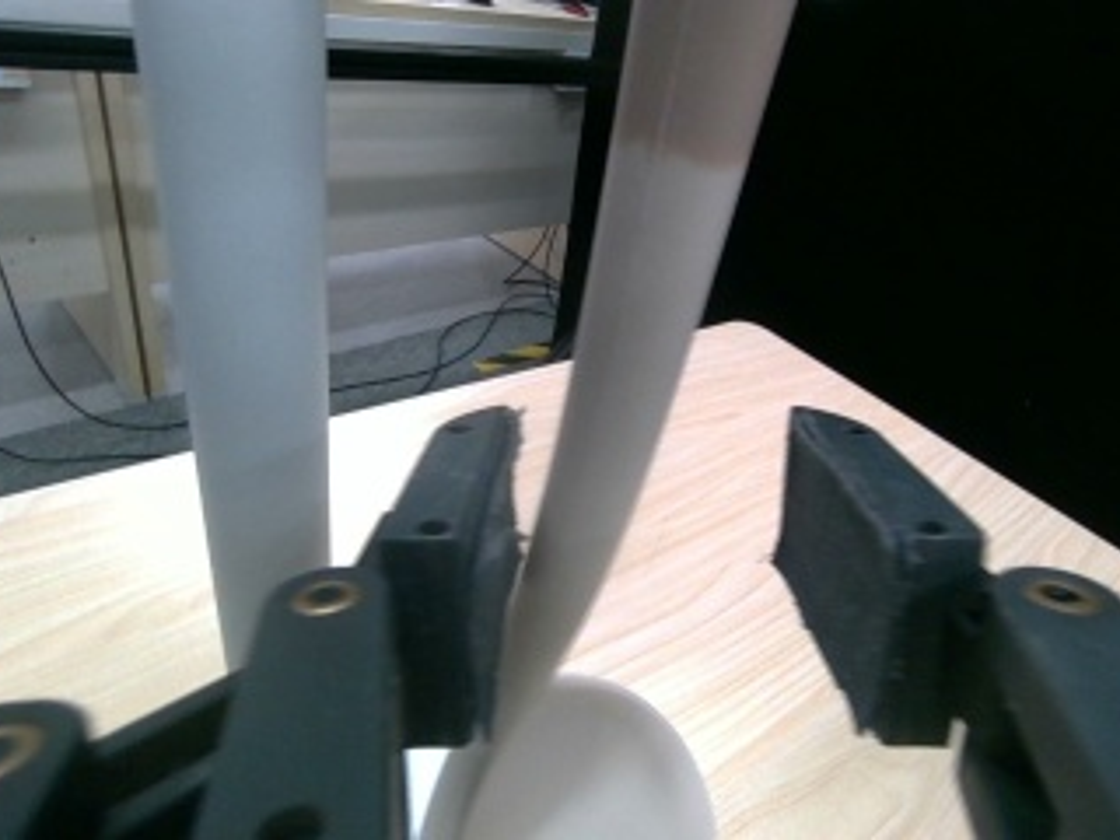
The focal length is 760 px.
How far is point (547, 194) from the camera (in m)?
1.759
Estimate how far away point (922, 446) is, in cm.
59.1
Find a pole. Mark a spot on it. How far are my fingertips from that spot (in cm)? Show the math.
Where the fingertips would meet: pixel (646, 463), depth ≈ 11.2 cm
Pole: pixel (239, 316), depth ≈ 9.5 cm
Ahead = object depth - fingertip depth = 9.5 - 11.2 = -1.7 cm
Right of the fingertips ≈ -5.3 cm
Down from the fingertips ≈ -1.9 cm
Distance = sqrt(ahead^2 + right^2 + down^2) = sqrt((-1.7)^2 + (-5.3)^2 + (-1.9)^2) = 5.9 cm
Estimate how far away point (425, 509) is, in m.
0.079
